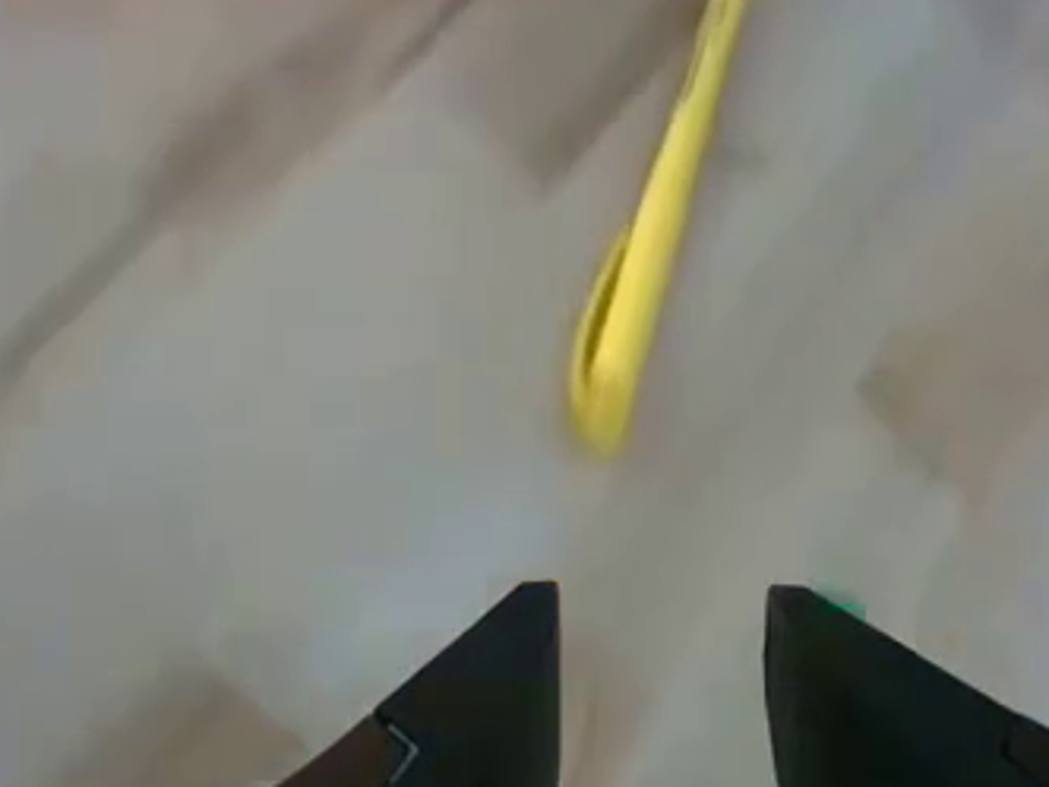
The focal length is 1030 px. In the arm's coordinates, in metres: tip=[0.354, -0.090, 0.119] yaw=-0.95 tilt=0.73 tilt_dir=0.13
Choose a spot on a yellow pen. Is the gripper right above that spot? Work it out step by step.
Yellow pen: at (620, 311)
Where the gripper would land: (413, 682)
Offset right in the image ≈ 0.039 m
Offset up in the image ≈ 0.080 m
Image right, in the arm's axes = (cos(yaw), sin(yaw)) = (cos(-0.95), sin(-0.95)) = (0.582, -0.813)
Image up, in the arm's axes = (-sin(yaw), cos(yaw)) = (0.813, 0.582)
Move = offset right · image right + offset up · image up = 0.039 · (0.582, -0.813) + 0.080 · (0.813, 0.582) = (0.088, 0.015) m
New position = tip + move = (0.354, -0.090) + (0.088, 0.015) = (0.442, -0.075) m
Distance to move = √(0.088² + 0.015²) = 0.089 m
Lined up (within 0.02 m)? 0.089 ≥ 0.02, so no
